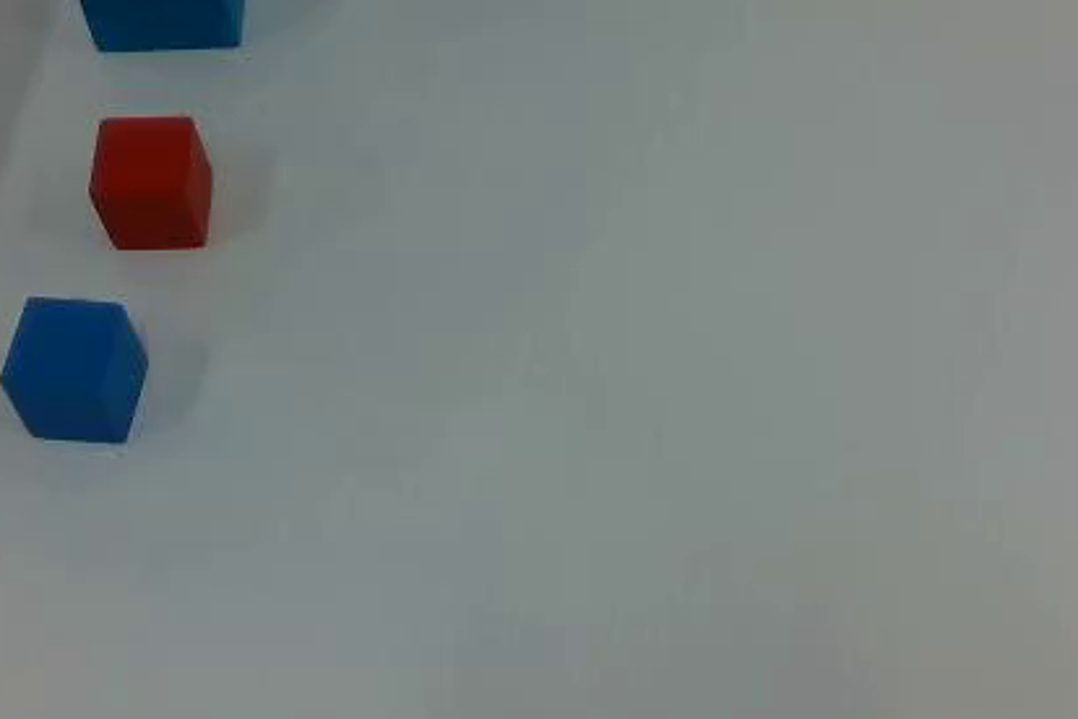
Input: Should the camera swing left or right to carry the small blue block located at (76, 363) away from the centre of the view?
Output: right
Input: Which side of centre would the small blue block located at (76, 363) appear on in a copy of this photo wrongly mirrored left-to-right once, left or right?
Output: right
